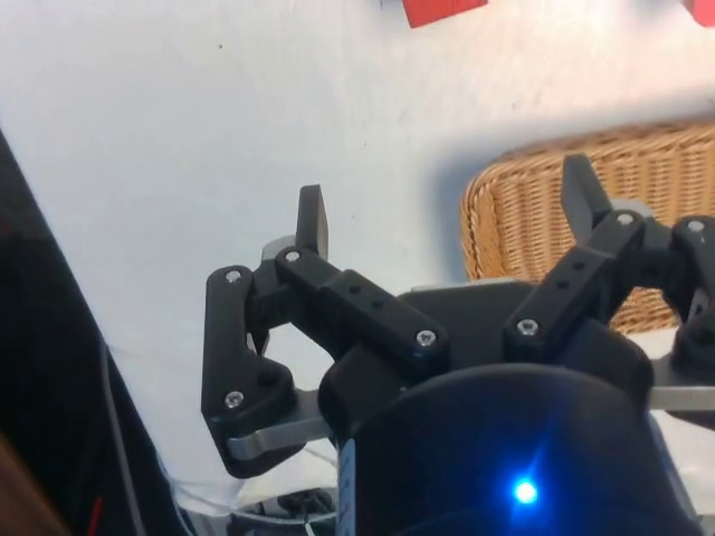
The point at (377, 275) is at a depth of 0.623 metres.
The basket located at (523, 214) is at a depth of 0.562 metres.
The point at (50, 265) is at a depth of 1.566 metres.
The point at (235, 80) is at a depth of 0.490 metres.
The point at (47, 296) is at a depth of 1.514 metres.
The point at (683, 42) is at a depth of 0.475 metres.
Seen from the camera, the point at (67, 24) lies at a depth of 0.462 metres.
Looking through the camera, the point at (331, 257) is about 0.608 metres away.
